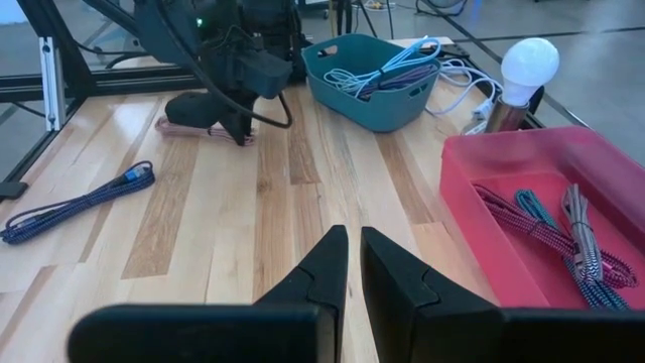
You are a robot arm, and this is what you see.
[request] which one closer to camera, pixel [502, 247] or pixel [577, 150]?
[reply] pixel [502, 247]
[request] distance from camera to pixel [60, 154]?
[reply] about 480 millimetres
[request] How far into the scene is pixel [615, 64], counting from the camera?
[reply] about 2697 millimetres
